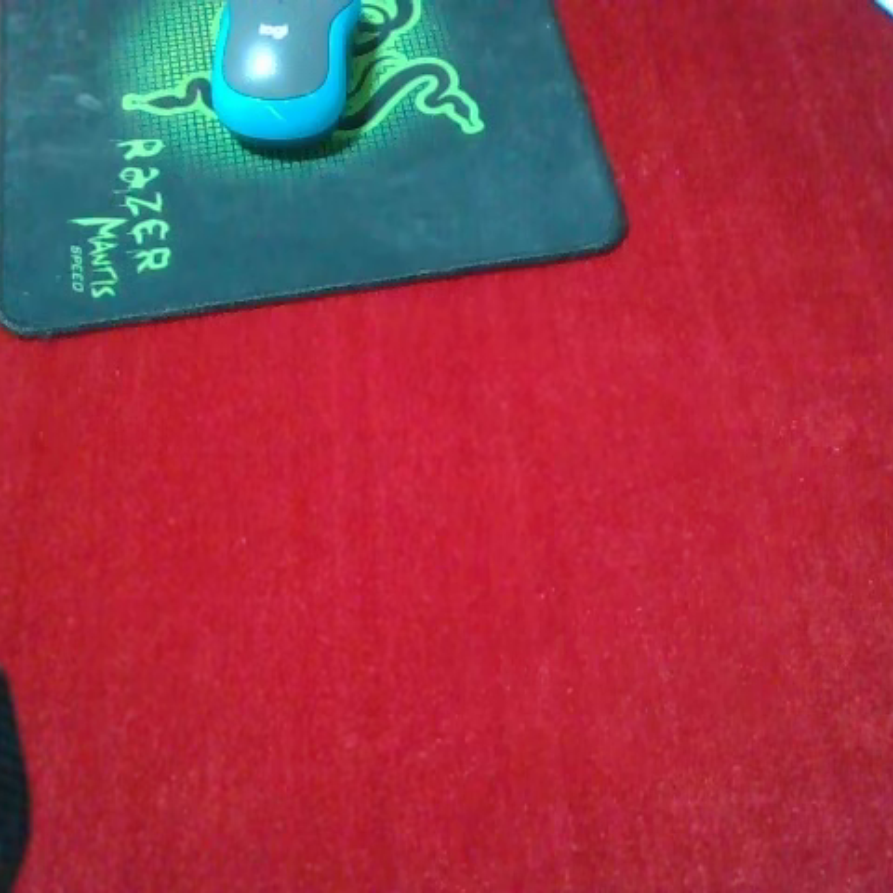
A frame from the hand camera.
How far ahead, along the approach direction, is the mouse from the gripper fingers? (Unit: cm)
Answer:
Around 37.5 cm.
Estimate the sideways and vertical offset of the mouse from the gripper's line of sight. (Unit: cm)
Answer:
Left by 6.7 cm / up by 4.6 cm.
